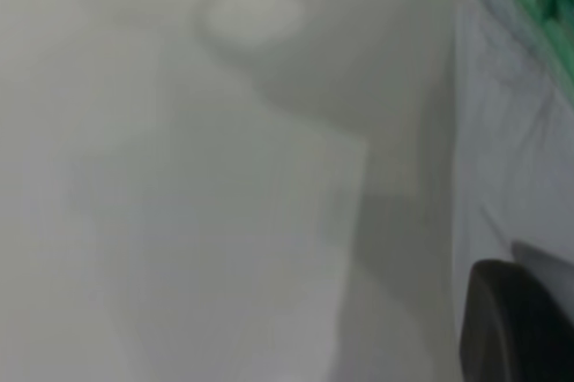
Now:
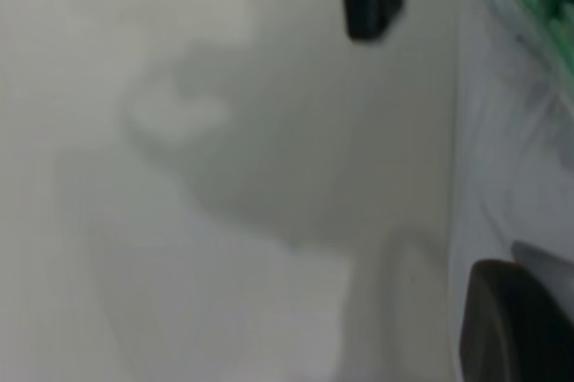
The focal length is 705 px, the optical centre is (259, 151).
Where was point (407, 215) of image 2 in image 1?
[422, 163]
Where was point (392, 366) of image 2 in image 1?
[401, 305]
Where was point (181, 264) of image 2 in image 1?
[198, 200]
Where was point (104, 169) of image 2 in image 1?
[126, 106]
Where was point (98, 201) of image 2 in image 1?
[119, 136]
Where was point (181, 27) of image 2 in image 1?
out of view
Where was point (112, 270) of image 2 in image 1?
[130, 202]
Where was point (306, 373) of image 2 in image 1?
[316, 307]
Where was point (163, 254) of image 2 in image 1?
[181, 190]
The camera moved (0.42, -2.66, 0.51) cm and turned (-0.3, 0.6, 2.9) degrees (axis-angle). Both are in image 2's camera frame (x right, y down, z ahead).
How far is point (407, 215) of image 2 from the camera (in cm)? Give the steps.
In image 1: (422, 163)
Lens distortion: small
With the camera's turn undone = (422, 163) rotated by (0.3, -0.6, -2.9) degrees = (415, 151)
Shift in y = 151 - 215 = -64 px
Pixels from centre = 151 - 151 = 0 px
Depth = (focal length · move down - pixels from centre · move ahead) / shift = (705 · (-2.66) - 0 · 0.51) / (-64) = (-1875.3 - 0) / (-64) = -1875.3 / (-64) = 29.3 cm
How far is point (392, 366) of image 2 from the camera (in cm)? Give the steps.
In image 1: (401, 305)
Lens distortion: small
With the camera's turn undone = (401, 305) rotated by (0.3, -0.6, -2.9) degrees = (401, 294)
Shift in y = 294 - 366 = -72 px
Pixels from centre = 294 - 151 = 143 px
Depth = (focal length · move down - pixels from centre · move ahead) / shift = (705 · (-2.66) - 143 · 0.51) / (-72) = (-1875.3 - 72.93) / (-72) = -1948.23 / (-72) = 27.1 cm
